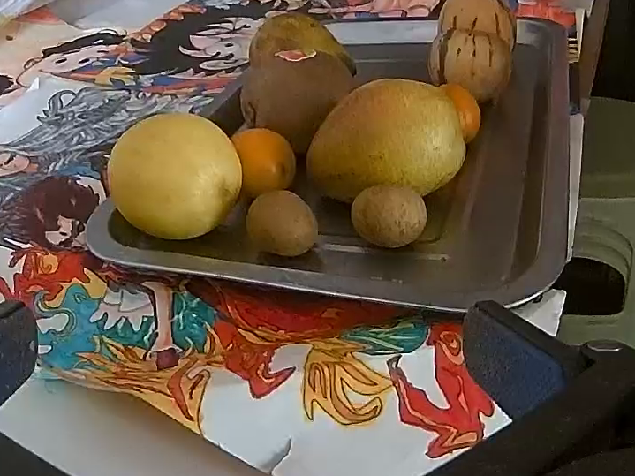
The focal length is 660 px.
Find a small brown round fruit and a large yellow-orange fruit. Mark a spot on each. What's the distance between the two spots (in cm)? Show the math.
Small brown round fruit: at (386, 215), depth ~ 25.3 cm
Large yellow-orange fruit: at (176, 170), depth ~ 27.1 cm
Gap across the image ~ 8.5 cm
Depth gap = 27.1 - 25.3 = 1.8 cm
Total distance = sqrt(gap across the image**2 + depth gap**2) = sqrt(8.5**2 + 1.8**2) = 8.7 cm
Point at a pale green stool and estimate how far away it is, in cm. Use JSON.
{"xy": [622, 154], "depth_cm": 75.1}
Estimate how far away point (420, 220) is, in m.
0.252
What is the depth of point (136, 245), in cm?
28.4
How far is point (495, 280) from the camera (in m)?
0.231
